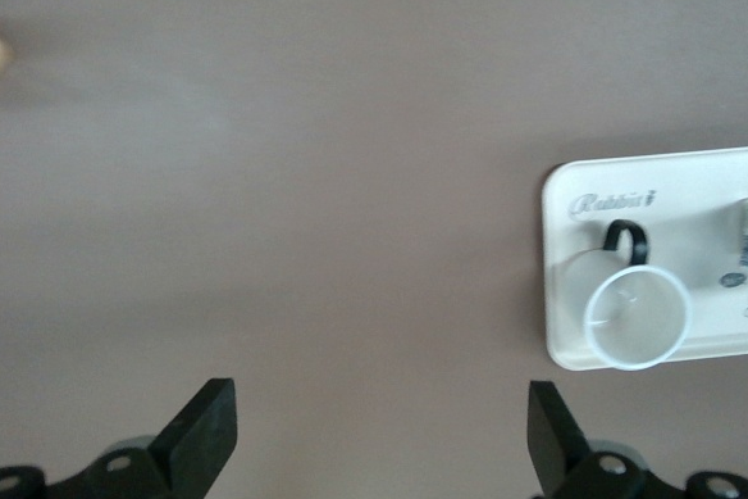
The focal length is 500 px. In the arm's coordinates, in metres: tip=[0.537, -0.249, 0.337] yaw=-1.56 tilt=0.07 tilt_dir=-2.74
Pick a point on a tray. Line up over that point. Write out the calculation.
Tray: pixel (574, 235)
Where the gripper would land: (393, 229)
Error right in the picture ≈ 0.184 m
Error up in the picture ≈ -0.010 m
Picture right, in the arm's axes = (cos(yaw), sin(yaw)) = (cos(-1.56), sin(-1.56)) = (0.011, -1.000)
Picture up, in the arm's axes = (-sin(yaw), cos(yaw)) = (1.000, 0.011)
Move = error right × picture right + error up × picture up = 0.184 × (0.011, -1.000) + (-0.010) × (1.000, 0.011) = (-0.008, -0.184) m
Goal = tip + move = (0.537, -0.249) + (-0.008, -0.184) = (0.529, -0.433) m
Length of the move = √((-0.008)² + (-0.184)²) = 0.184 m
Lined up before moving (within 0.02 m)? 0.184 ≥ 0.02, so no
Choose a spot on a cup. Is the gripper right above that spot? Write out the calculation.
Cup: pixel (635, 314)
Where the gripper would land: (393, 229)
Error right in the picture ≈ 0.249 m
Error up in the picture ≈ -0.094 m
Picture right, in the arm's axes = (cos(yaw), sin(yaw)) = (cos(-1.56), sin(-1.56)) = (0.011, -1.000)
Picture up, in the arm's axes = (-sin(yaw), cos(yaw)) = (1.000, 0.011)
Move = error right × picture right + error up × picture up = 0.249 × (0.011, -1.000) + (-0.094) × (1.000, 0.011) = (-0.091, -0.250) m
Goal = tip + move = (0.537, -0.249) + (-0.091, -0.250) = (0.446, -0.499) m
Length of the move = √((-0.091)² + (-0.250)²) = 0.266 m
Lined up (within 0.02 m)? 0.266 ≥ 0.02, so no
